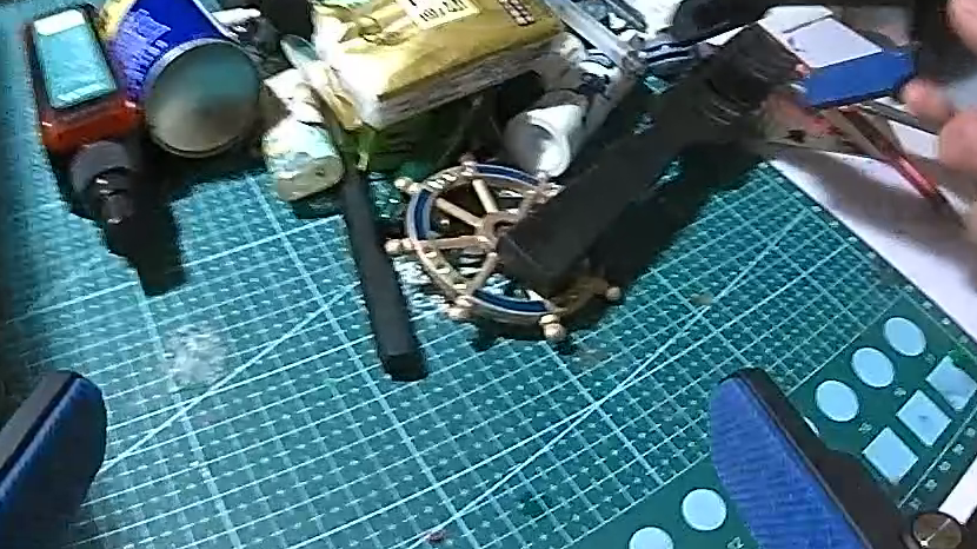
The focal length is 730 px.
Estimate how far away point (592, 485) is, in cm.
16.5
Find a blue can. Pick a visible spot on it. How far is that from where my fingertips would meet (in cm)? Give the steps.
Where the fingertips would meet: at (406, 361), depth ≈ 13.1 cm
Blue can: at (190, 80), depth ≈ 23.3 cm
Forward = object depth - fingertip depth = 23.3 - 13.1 = 10.2 cm
Right of the fingertips ≈ -7.2 cm
Down from the fingertips ≈ -6.5 cm
Straight-line distance = √(forward² + right² + down²) = √(10.2² + (-7.2)² + (-6.5)²) = 14.1 cm
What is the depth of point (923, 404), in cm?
17.8
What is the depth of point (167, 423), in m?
0.174
